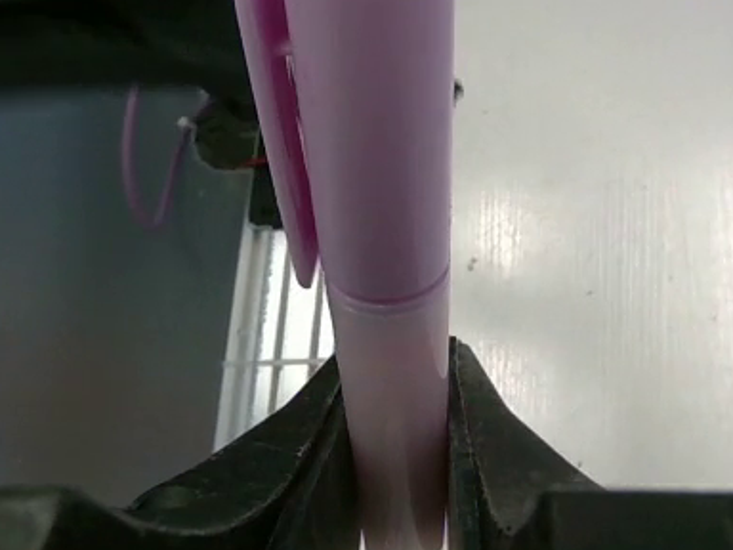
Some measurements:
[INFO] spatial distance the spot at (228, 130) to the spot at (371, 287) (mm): 570
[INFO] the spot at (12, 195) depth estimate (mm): 724
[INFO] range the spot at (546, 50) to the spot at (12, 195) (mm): 503
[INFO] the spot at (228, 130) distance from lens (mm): 629
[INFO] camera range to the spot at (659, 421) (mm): 437
